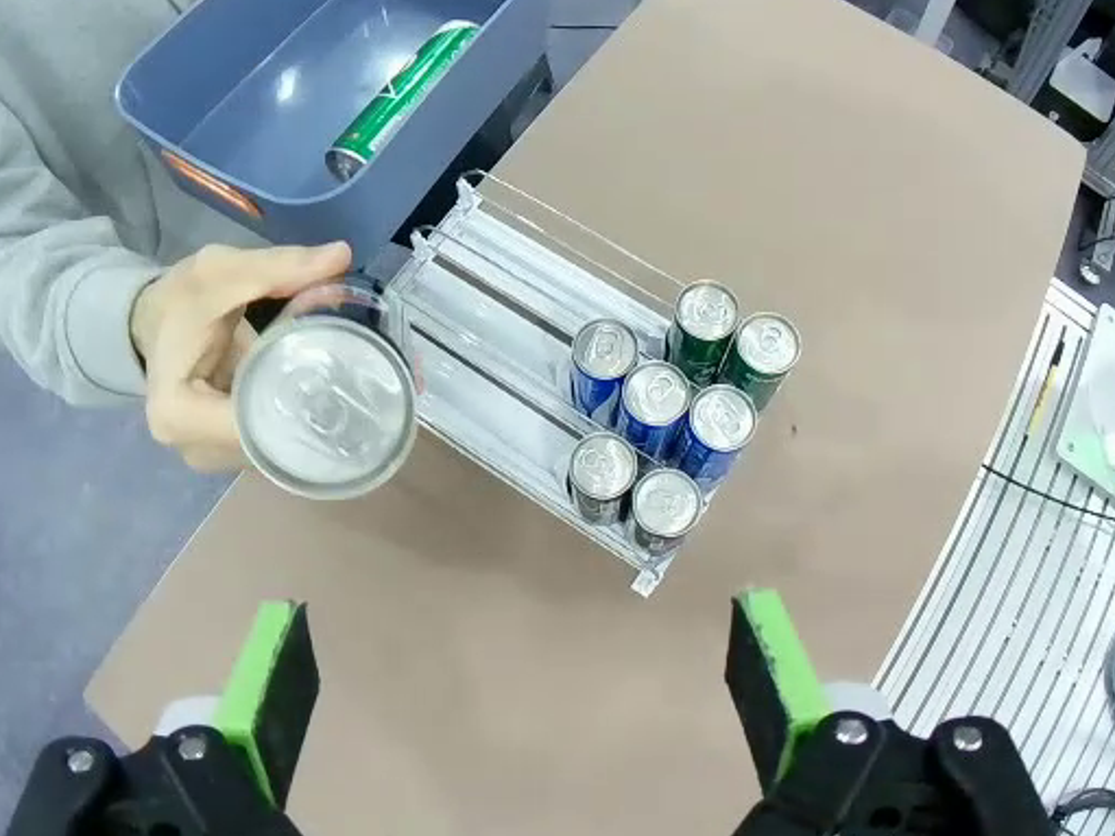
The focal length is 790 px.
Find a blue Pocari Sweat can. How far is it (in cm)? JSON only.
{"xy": [603, 348], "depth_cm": 59.8}
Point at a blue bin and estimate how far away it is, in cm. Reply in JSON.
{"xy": [265, 70], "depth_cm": 58.5}
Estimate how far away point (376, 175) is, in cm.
47.5
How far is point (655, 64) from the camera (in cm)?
87.2
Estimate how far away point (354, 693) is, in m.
0.646
